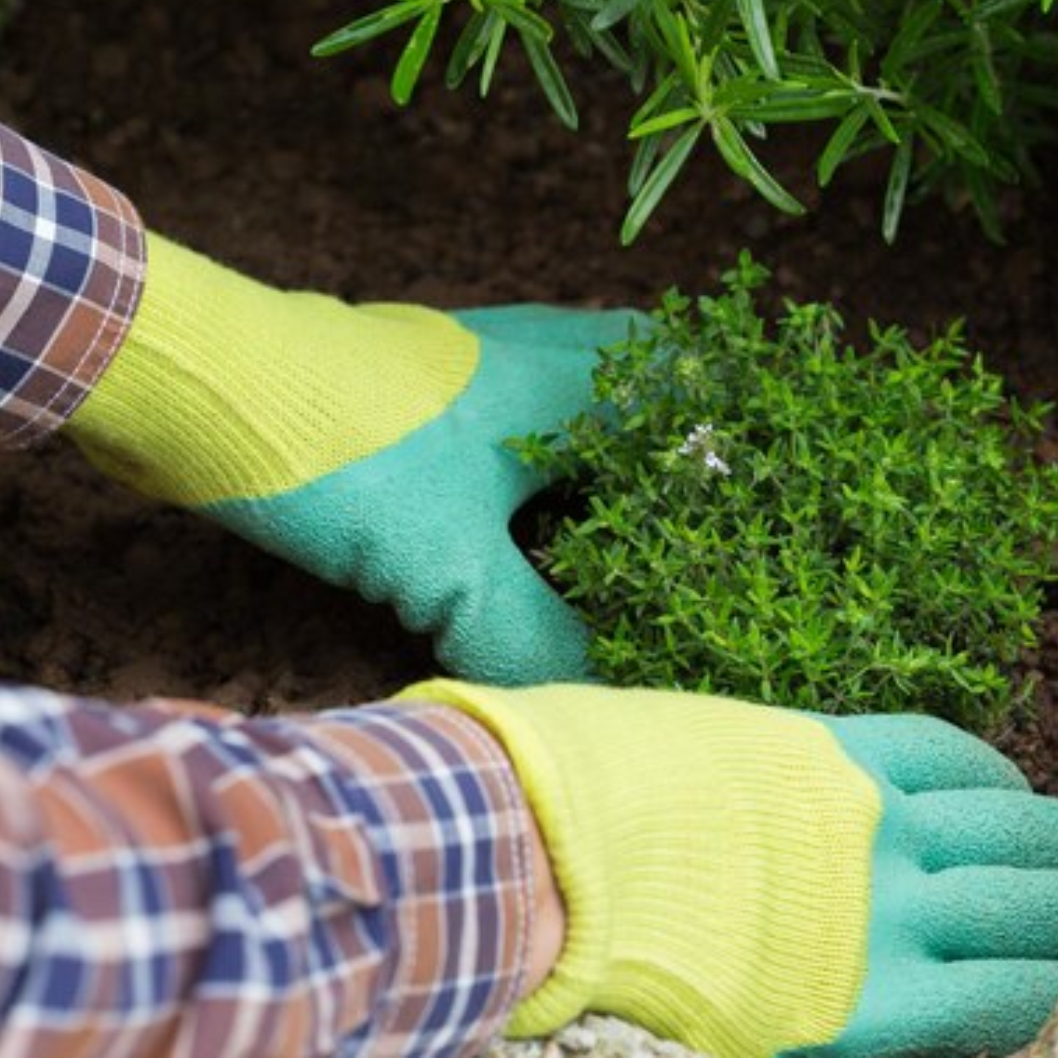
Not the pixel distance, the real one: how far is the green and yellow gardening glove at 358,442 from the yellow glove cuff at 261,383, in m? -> 0.033
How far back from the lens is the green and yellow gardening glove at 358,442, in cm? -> 97.7
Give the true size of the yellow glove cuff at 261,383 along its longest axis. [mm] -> 118
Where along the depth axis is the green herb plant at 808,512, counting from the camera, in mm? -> 928
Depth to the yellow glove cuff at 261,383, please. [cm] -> 97.3
